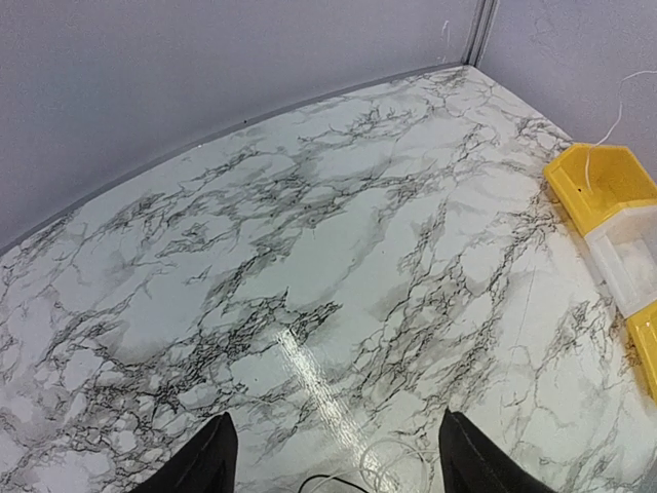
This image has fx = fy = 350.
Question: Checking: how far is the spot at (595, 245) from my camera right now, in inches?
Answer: 13.8 in from the camera.

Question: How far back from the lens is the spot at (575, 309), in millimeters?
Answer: The camera is 341 mm from the spot at (575, 309).

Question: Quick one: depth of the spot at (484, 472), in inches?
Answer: Somewhere near 2.4 in.

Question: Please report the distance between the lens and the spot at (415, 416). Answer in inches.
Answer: The depth is 11.2 in.

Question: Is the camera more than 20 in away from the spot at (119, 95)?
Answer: No.

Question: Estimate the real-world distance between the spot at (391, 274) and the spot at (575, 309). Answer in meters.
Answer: Best guess: 0.231 m.

